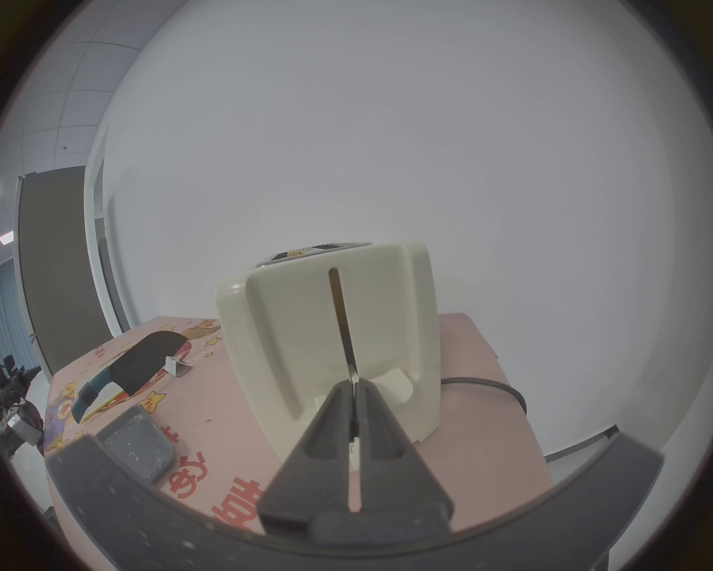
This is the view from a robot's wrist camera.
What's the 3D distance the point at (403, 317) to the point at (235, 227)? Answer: That's roughly 0.454 m.
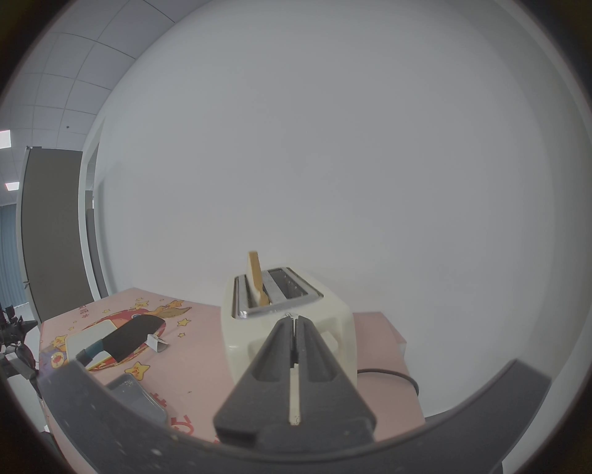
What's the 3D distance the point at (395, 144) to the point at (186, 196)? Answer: That's roughly 0.605 m.
